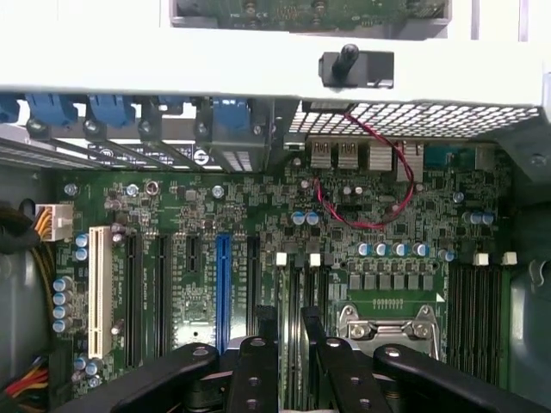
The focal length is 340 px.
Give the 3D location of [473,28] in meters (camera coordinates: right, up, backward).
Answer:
(0.149, 0.136, -0.251)

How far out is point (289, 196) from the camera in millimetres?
238

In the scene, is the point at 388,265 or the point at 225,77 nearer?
the point at 225,77

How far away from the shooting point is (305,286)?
0.777 ft

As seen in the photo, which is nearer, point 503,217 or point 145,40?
point 145,40

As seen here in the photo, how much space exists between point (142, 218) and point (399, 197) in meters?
0.181

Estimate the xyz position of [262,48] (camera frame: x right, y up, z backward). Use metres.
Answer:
(-0.003, 0.041, -0.085)

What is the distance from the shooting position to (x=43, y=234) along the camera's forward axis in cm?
20.2

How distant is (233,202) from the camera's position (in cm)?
23.6

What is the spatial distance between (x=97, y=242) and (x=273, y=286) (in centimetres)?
12.0

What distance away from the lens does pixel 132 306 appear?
0.758ft

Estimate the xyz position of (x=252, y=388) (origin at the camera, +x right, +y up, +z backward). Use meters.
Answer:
(-0.005, -0.042, -0.079)

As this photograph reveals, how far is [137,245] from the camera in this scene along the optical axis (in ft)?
0.757

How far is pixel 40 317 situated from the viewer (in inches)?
8.82

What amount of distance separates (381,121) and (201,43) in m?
0.112

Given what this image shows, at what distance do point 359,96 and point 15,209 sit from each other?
0.682 feet

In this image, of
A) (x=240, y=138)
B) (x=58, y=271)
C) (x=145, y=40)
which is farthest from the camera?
(x=58, y=271)

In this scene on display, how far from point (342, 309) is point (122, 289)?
0.503 feet

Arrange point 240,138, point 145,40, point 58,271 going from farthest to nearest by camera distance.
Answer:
point 58,271 > point 240,138 > point 145,40

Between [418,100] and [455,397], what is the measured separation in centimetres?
7.5

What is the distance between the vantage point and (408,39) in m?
0.227

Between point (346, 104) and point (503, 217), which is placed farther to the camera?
point (503, 217)

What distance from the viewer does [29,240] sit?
0.186 meters
